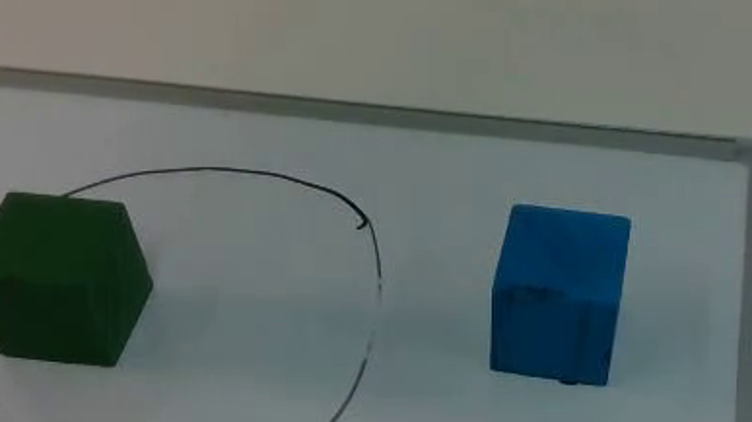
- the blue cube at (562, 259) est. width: 48 mm
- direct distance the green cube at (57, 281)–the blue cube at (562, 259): 195 mm
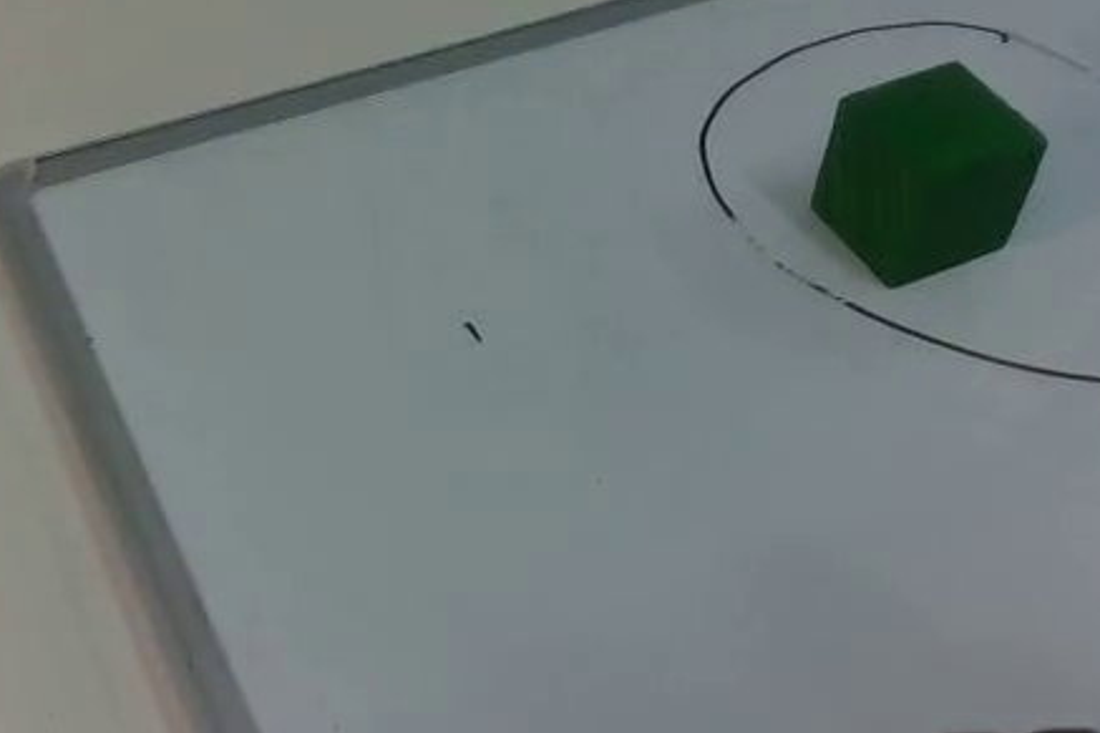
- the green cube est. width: 77 mm
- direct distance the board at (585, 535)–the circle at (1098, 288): 214 mm
